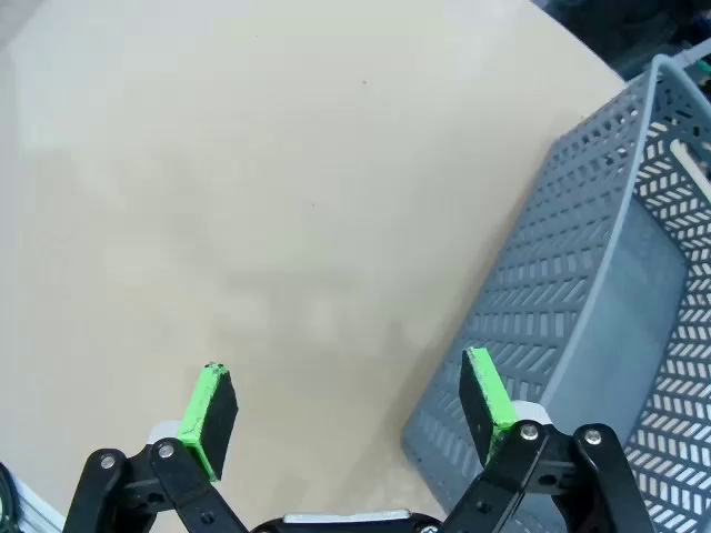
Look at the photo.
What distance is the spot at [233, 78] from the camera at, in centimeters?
around 24.4 centimeters
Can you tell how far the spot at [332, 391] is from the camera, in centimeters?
around 24.3 centimeters
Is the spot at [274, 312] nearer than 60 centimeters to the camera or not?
yes
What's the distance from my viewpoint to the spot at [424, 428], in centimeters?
around 22.3 centimeters
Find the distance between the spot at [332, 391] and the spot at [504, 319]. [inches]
around 4.4 inches
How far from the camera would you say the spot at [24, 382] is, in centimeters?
around 20.4 centimeters
